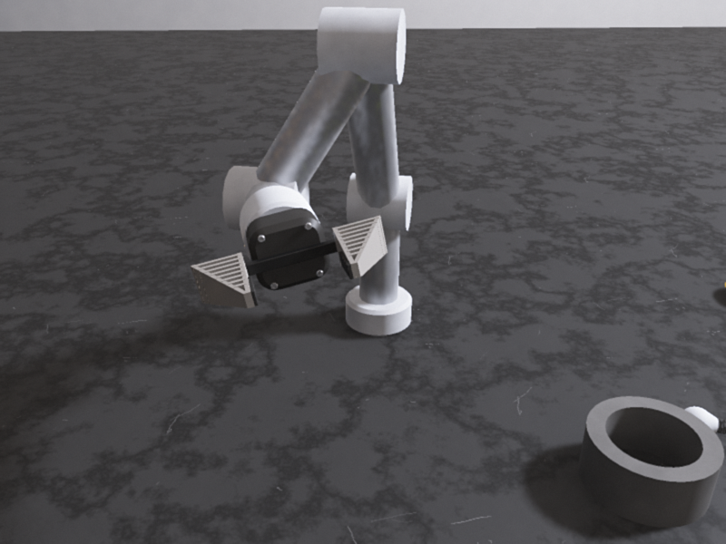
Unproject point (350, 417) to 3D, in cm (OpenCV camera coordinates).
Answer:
(-1.2, 14.2, 65.1)

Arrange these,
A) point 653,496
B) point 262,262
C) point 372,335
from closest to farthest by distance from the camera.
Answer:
1. point 262,262
2. point 653,496
3. point 372,335

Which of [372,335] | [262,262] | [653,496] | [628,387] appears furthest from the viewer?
[372,335]

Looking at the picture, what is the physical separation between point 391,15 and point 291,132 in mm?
127

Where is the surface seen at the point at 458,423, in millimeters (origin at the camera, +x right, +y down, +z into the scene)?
(92, 146, 643)

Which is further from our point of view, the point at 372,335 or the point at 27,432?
the point at 372,335

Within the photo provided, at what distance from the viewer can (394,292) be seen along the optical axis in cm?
78.2

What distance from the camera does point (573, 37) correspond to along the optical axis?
3230 millimetres

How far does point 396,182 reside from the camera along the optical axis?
700 millimetres

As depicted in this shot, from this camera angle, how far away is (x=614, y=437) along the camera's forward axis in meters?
0.602

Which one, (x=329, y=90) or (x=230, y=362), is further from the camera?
(x=230, y=362)

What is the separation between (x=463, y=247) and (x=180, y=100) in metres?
1.237

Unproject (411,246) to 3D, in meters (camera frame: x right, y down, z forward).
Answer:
(0.074, -0.039, 1.016)

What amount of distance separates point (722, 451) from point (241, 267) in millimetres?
410

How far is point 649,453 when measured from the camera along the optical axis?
0.606 m

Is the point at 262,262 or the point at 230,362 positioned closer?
the point at 262,262

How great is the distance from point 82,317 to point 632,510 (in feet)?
2.111

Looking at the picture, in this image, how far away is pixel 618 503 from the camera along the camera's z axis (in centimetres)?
53.8

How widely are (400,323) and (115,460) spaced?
341mm

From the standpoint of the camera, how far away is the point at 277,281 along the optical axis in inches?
18.91

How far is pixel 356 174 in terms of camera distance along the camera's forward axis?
0.693 m

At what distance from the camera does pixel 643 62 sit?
2.581m

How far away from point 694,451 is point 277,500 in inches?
13.88
